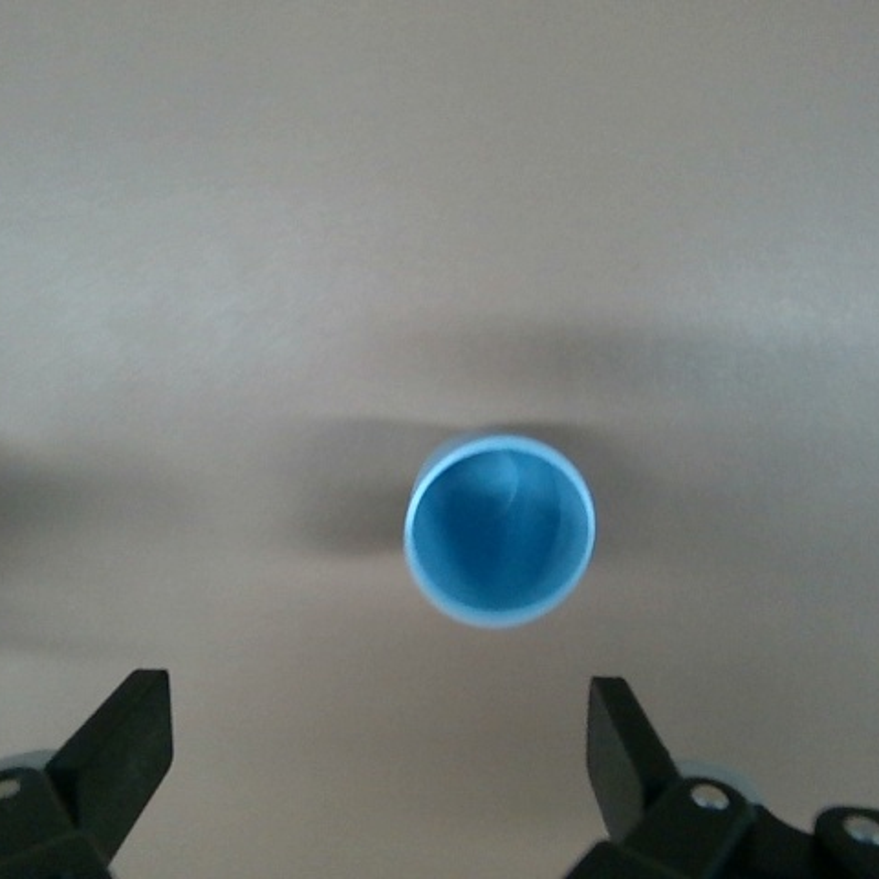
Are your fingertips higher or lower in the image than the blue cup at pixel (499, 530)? Lower.
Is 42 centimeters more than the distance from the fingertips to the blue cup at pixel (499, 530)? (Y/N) Y.
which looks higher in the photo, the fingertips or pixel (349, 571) Pixel (349, 571).
